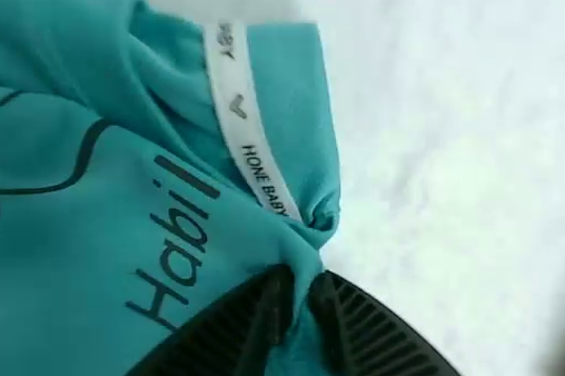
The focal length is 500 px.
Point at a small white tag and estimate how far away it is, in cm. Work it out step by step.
Position in the image: (225, 38)
Edges: (217, 25), (271, 210)
Apparent span = √((271 − 217)² + (210 − 25)²) = 193 px
Actual span ≈ 4.8 cm
Distance from the camera = focal length × actual span ÷ apparent span = 500 × 4.8 ÷ 193 = 12.4 cm
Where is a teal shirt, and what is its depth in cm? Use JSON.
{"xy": [114, 216], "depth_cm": 13.3}
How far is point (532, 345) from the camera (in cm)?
17.5
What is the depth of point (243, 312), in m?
0.12
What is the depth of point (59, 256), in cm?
13.5
